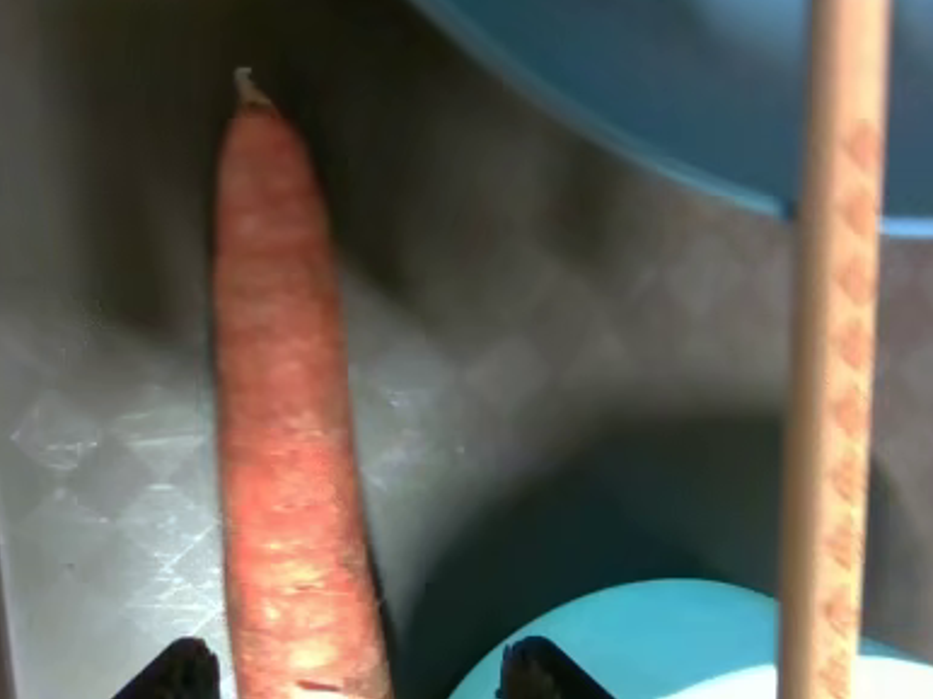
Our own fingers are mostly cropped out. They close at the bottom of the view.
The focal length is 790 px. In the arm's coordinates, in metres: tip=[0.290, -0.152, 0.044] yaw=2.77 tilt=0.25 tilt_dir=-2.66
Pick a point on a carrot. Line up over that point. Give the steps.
Carrot: at (308, 644)
Where the gripper would land: (317, 568)
Offset right in the picture ≈ -0.002 m
Offset up in the picture ≈ -0.012 m
Picture right, in the arm's axes = (cos(yaw), sin(yaw)) = (cos(2.77), sin(2.77)) = (-0.932, 0.363)
Picture up, in the arm's axes = (-sin(yaw), cos(yaw)) = (-0.363, -0.932)
Move = offset right * picture right + offset up * picture up = -0.002 * (-0.932, 0.363) + (-0.012) * (-0.363, -0.932) = (0.006, 0.010) m
Goal = tip + move = (0.290, -0.152) + (0.006, 0.010) = (0.296, -0.142) m
Distance to move = sqrt(0.006^2 + 0.010^2) = 0.012 m
Lined up to begin with (within 0.02 m)? 0.012 < 0.02, so yes
